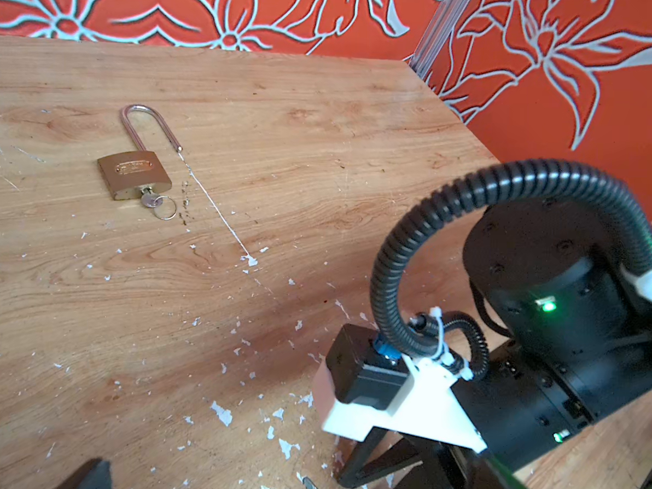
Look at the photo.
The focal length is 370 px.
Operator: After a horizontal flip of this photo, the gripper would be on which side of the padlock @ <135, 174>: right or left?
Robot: left
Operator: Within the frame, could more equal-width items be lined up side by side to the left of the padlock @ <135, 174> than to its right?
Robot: no
